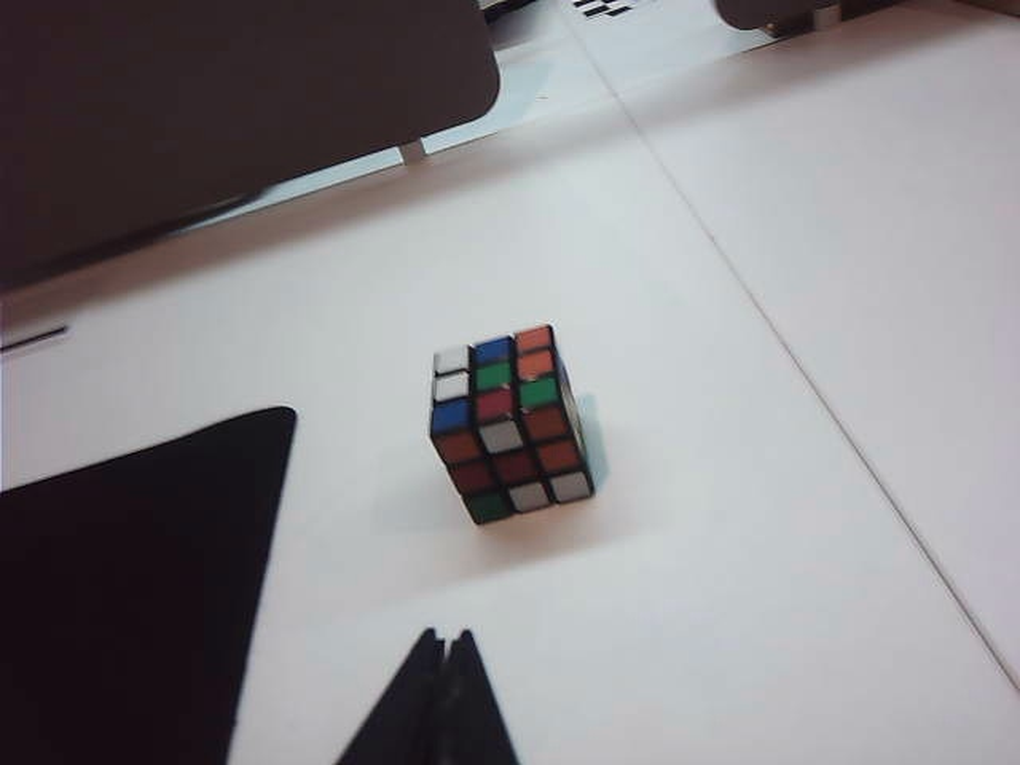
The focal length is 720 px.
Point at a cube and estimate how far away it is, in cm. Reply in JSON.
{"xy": [504, 431], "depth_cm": 29.4}
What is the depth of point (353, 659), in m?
0.296
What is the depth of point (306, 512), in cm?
37.1
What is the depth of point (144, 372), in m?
0.538
